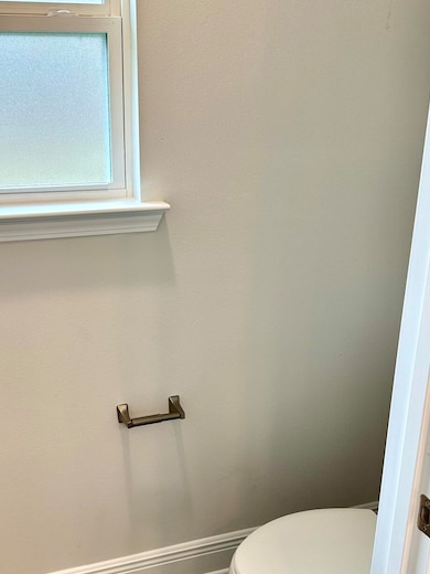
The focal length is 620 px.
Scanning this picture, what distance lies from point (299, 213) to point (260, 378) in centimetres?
50

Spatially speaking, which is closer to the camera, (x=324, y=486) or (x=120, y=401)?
(x=120, y=401)

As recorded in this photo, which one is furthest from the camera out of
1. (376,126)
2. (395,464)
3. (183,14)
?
(376,126)

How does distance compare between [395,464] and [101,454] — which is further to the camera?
[101,454]

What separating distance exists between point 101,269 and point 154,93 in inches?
17.9

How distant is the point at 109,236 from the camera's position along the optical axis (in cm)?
156

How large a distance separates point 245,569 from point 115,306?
729 millimetres

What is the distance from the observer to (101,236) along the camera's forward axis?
1.55 m

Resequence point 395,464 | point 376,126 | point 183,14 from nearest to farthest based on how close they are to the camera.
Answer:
point 395,464
point 183,14
point 376,126

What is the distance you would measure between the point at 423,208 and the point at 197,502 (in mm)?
1394

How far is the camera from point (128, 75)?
155 centimetres

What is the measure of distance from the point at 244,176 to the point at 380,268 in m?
0.55

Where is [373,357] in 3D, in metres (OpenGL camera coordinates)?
(0.50, -0.22, -2.00)

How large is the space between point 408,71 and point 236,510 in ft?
4.59

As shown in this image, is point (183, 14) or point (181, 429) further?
point (181, 429)

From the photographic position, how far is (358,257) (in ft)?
6.16

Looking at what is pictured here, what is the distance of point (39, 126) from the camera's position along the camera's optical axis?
151 cm

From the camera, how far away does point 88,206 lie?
59.5 inches

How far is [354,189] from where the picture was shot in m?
1.80

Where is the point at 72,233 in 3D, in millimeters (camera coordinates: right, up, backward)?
(-355, 132, -1519)

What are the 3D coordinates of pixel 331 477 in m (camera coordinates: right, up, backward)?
(0.38, -0.63, -2.07)

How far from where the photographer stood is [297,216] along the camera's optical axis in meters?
1.75

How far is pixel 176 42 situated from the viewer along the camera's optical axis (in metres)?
1.50
